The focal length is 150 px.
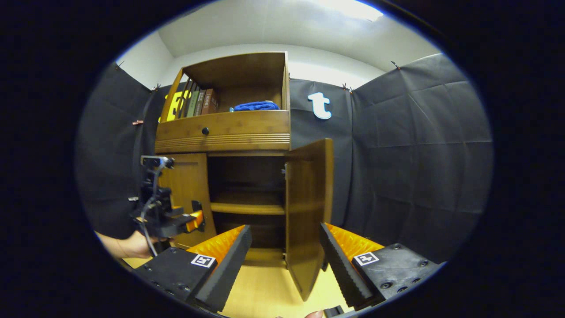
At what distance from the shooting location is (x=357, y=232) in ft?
3.15

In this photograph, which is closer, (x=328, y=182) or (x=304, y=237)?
(x=328, y=182)

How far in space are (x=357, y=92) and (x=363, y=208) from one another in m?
1.20

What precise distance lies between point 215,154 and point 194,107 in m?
0.48

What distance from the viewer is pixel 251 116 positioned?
17.63 inches

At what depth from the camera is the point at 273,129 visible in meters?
0.45

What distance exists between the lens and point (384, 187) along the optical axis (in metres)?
0.80

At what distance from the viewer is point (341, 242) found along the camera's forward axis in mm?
93

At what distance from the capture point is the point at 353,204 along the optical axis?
1.08 meters

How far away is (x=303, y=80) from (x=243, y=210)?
128.1 centimetres

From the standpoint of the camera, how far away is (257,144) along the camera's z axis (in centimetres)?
44.5

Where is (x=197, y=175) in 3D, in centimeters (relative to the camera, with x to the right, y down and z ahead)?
(-29.5, 5.1, 42.2)

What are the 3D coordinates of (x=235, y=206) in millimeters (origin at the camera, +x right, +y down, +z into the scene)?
(-189, 196, 502)

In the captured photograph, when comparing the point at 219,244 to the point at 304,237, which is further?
the point at 304,237

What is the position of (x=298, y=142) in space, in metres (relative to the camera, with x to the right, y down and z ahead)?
(0.111, -0.170, 1.059)

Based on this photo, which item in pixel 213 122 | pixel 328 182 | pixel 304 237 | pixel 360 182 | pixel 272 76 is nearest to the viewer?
pixel 328 182

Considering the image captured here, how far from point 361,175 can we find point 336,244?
1.11m

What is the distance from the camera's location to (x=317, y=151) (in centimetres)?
19.9

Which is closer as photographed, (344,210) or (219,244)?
(219,244)

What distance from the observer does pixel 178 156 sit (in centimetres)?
41.1

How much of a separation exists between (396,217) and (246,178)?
1.05m

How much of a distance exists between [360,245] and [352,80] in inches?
68.50

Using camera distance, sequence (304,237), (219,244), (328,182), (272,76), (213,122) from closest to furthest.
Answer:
(219,244), (328,182), (304,237), (213,122), (272,76)
